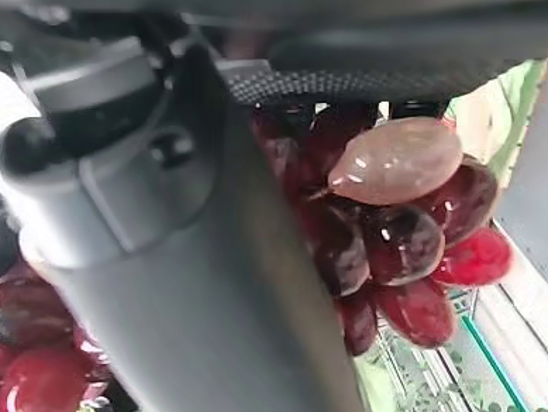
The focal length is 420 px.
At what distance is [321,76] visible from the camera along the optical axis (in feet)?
0.226

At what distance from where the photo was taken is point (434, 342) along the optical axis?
3.84 inches

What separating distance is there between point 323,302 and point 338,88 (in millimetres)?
37

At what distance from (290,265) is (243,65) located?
0.103ft

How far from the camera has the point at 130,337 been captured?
0.181ft

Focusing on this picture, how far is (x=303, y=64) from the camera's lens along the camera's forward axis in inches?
2.51

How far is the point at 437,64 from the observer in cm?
6.0

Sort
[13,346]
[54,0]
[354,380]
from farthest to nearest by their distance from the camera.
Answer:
1. [13,346]
2. [354,380]
3. [54,0]

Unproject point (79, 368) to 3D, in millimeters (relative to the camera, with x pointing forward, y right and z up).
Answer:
(117, -54, -45)

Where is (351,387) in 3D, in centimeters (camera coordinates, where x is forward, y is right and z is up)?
(7.2, 1.4, -3.2)

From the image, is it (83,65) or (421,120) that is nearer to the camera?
(83,65)

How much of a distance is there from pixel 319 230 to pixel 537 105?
686 mm

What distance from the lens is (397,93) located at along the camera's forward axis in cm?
7.6

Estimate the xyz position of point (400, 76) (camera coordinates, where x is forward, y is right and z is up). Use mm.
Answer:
(67, 20, 20)

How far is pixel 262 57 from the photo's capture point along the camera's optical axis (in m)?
0.064

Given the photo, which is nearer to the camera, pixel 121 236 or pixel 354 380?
pixel 121 236

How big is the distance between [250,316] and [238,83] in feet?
0.126

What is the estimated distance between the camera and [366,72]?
6.6 cm

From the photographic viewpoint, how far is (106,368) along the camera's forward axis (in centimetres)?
12.4

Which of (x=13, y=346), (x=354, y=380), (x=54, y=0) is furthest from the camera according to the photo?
(x=13, y=346)

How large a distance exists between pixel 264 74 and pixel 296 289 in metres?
0.035
